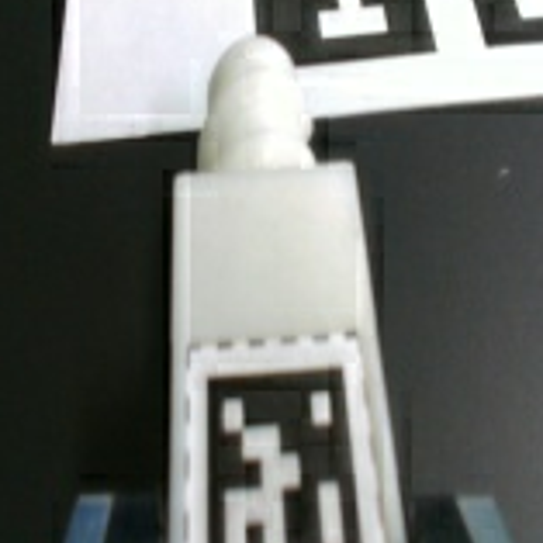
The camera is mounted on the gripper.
The difference in camera distance, pixel (530, 427) minus pixel (330, 333), is 3.2 centimeters.
Pixel (344, 485) has a depth from the camera of 6.4 centimeters.
Between pixel (261, 247) and pixel (368, 233), the more distant from the lens is pixel (368, 233).
Looking through the camera, pixel (174, 250) is about 8.3 centimeters away.
Pixel (233, 416) is at a depth of 6.7 centimeters.
